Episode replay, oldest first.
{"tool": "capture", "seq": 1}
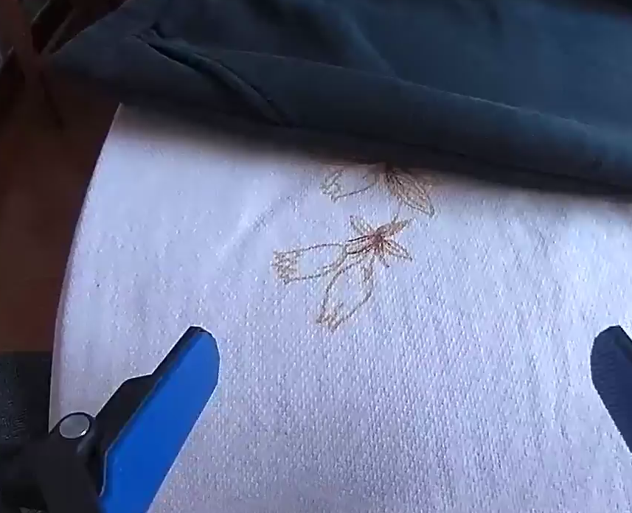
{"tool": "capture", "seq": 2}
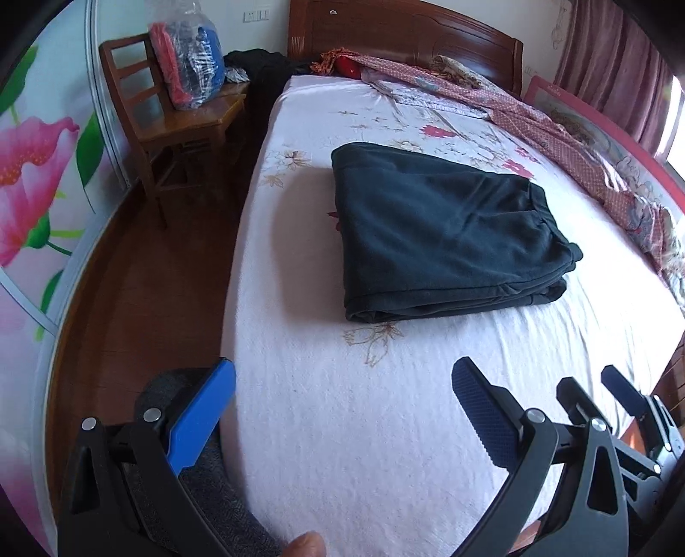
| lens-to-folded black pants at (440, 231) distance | 22.1 cm |
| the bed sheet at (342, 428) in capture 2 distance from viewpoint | 16.4 cm |
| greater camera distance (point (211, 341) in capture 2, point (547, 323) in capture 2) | point (211, 341) in capture 2 |
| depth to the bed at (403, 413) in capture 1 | 13.1 cm |
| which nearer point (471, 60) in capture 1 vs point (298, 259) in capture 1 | point (298, 259) in capture 1 |
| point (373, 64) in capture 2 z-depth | 85.3 cm |
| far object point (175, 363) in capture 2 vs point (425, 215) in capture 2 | point (175, 363) in capture 2 |
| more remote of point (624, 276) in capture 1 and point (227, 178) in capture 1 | point (227, 178) in capture 1 |
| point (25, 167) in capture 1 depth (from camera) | 91.1 cm |
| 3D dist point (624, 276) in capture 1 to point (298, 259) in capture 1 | 12.4 cm |
